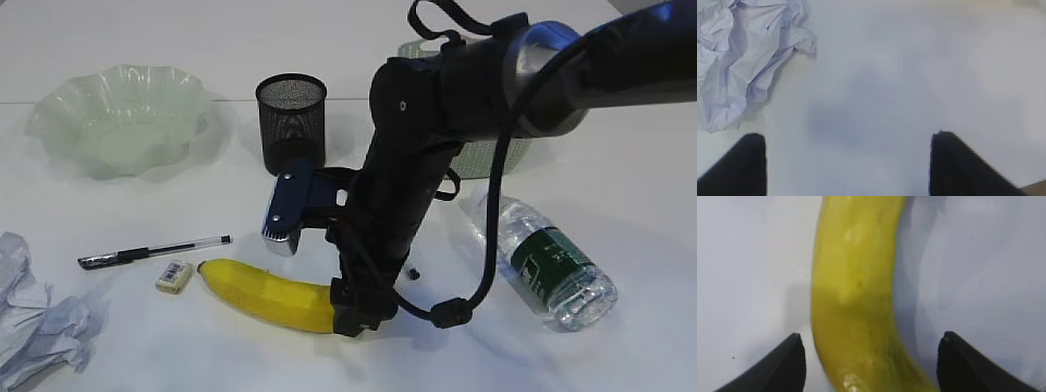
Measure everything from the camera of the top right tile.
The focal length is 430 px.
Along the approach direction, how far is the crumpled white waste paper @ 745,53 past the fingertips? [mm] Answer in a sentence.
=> Along the tool axis, the crumpled white waste paper @ 745,53 sits beyond the tool tip by 177 mm.
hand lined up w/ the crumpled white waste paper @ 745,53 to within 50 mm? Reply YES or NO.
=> NO
